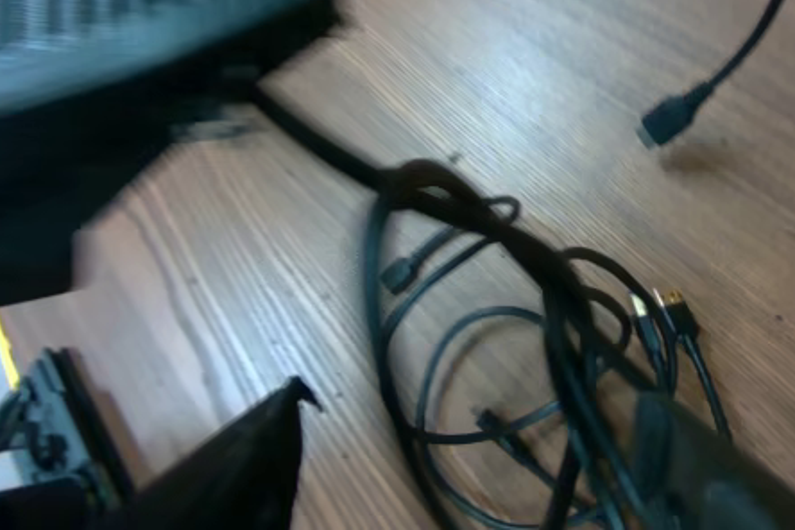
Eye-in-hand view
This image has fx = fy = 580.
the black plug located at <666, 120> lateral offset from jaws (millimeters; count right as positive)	+102
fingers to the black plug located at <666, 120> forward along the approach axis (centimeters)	23.3
